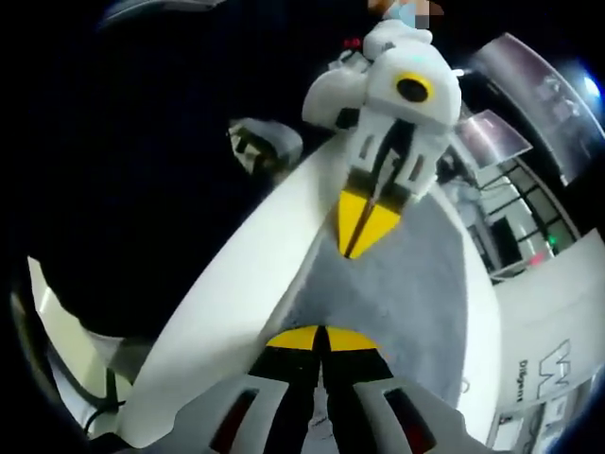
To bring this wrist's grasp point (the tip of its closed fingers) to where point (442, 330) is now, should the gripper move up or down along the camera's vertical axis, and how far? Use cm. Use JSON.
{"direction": "down", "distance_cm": 7.0}

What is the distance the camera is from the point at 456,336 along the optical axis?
226 mm

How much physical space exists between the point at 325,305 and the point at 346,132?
24.4 cm

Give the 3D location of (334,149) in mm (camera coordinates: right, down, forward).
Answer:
(21, -102, 223)

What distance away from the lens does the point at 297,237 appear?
13.9cm

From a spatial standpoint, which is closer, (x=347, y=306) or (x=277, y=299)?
(x=277, y=299)

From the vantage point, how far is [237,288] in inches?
4.00

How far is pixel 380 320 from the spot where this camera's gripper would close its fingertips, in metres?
0.049

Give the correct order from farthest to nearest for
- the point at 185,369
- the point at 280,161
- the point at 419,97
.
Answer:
the point at 280,161 > the point at 419,97 > the point at 185,369

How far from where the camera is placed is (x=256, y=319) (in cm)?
10.0

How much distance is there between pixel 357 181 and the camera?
0.153 metres

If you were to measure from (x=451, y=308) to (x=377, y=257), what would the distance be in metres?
0.188

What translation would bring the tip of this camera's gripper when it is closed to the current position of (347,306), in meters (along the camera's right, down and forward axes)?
(0.011, -0.004, 0.009)

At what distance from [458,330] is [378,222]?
0.877ft

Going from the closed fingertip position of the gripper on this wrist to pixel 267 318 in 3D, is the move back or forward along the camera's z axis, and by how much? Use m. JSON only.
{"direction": "back", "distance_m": 0.024}

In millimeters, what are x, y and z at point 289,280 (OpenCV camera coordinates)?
(-17, 28, 122)

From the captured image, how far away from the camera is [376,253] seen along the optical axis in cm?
18.2

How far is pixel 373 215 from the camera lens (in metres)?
0.144

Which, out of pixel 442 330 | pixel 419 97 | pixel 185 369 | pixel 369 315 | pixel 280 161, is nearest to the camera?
pixel 185 369

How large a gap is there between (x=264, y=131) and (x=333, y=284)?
328 millimetres

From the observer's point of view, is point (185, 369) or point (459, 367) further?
point (459, 367)

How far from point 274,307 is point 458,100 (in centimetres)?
18.4

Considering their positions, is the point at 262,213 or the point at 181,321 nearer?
the point at 181,321

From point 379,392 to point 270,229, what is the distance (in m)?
0.111

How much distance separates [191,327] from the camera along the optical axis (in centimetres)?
7.8

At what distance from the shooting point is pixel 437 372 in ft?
0.549

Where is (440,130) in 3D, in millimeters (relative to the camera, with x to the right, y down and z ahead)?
(98, -83, 119)
